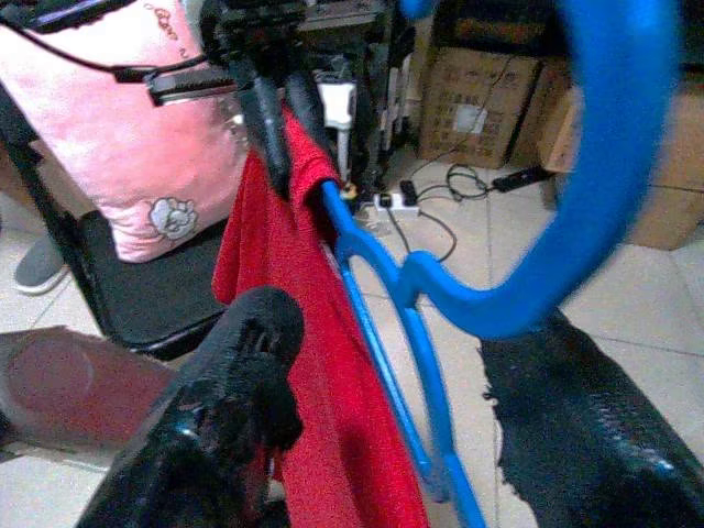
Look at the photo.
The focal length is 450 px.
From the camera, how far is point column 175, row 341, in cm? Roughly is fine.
64 cm.
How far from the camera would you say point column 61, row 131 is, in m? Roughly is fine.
0.64 m.
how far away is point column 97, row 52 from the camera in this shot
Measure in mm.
626 mm.
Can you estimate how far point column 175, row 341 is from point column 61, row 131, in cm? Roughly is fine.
35 cm.
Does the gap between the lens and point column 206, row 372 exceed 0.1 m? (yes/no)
No.
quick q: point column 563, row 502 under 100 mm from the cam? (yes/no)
Yes.
